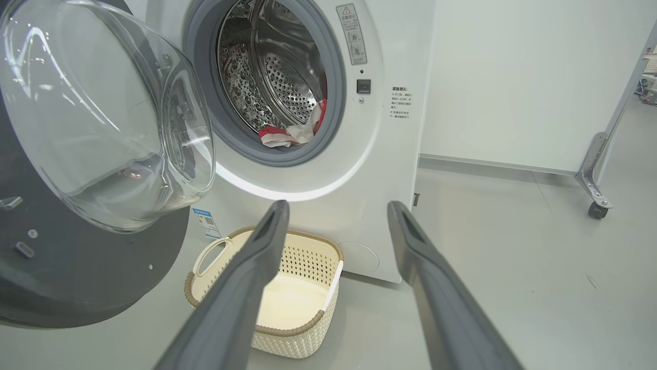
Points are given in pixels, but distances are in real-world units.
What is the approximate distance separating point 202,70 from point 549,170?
111.5 cm

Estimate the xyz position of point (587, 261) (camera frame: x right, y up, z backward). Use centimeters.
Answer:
(66.7, -20.5, -61.6)

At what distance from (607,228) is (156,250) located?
112.0 centimetres

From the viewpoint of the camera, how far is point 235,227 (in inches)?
25.88

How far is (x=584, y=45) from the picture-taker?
25.81 inches

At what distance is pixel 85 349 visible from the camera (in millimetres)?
496

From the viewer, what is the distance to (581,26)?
636 mm

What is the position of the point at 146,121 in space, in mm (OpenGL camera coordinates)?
(-192, 64, -265)

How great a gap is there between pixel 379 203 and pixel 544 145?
75.6cm

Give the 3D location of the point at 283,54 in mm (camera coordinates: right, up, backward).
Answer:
(-131, 381, -753)

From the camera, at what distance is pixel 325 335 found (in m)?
0.506

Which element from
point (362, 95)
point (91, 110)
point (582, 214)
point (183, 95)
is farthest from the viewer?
point (582, 214)

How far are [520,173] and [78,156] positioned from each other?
48.72 inches

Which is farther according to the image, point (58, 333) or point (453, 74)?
point (453, 74)

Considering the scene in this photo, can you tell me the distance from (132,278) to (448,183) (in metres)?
0.962

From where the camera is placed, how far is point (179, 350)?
0.159ft

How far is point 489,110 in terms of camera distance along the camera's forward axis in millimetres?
841

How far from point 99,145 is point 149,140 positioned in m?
0.044

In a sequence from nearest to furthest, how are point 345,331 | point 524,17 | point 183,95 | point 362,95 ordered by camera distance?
1. point 183,95
2. point 362,95
3. point 345,331
4. point 524,17

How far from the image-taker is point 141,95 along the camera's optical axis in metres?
0.270

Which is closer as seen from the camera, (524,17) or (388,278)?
(388,278)

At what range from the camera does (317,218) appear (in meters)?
0.539

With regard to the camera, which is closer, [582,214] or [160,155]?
[160,155]
